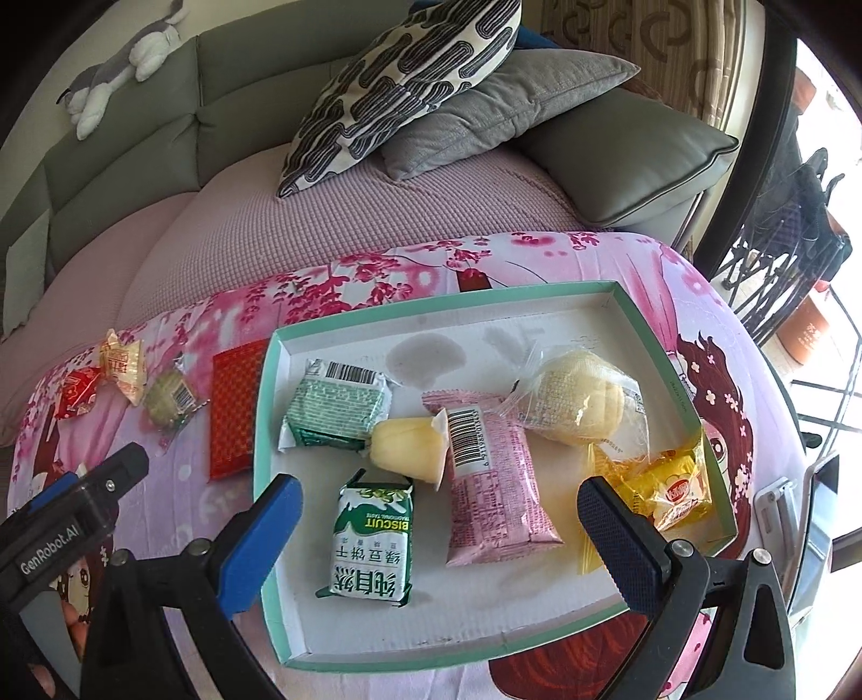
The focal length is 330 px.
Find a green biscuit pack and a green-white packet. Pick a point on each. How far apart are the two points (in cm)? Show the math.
Green biscuit pack: pixel (372, 550), depth: about 15.2 cm
Green-white packet: pixel (337, 412), depth: about 19.6 cm
Gap in the image plane: about 7.3 cm
Depth gap = 19.6 - 15.2 = 4.4 cm
Straight-line distance = sqrt(gap in the image plane^2 + depth gap^2) = sqrt(7.3^2 + 4.4^2) = 8.5 cm
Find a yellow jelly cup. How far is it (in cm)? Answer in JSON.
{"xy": [410, 447], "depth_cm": 16.7}
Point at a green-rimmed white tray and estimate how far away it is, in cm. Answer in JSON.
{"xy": [539, 291], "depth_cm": 25.0}
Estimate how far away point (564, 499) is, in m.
0.187
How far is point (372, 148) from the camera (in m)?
0.365
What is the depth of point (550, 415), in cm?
17.2
